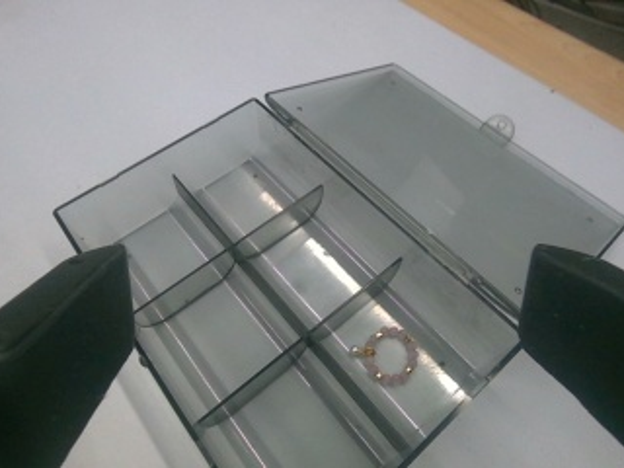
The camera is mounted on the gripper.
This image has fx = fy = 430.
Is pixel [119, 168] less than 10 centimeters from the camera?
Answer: nope
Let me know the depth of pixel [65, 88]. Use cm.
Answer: 30.7 centimeters
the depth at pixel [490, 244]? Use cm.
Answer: 24.5 centimeters
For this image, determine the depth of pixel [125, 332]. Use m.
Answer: 0.082 meters
